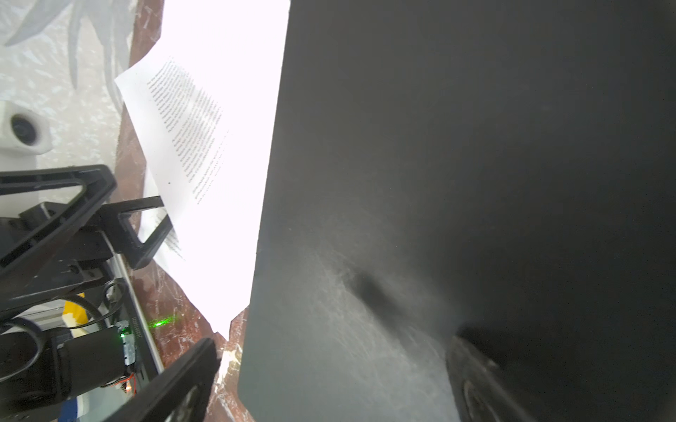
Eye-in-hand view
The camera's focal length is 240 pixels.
The depth of the point at [370, 377] is 115 millimetres.
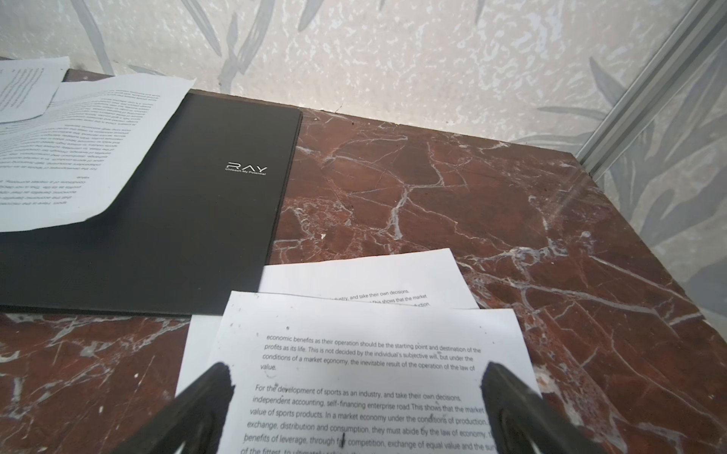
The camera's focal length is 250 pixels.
The depth of the point at [205, 116] is 340 millimetres.
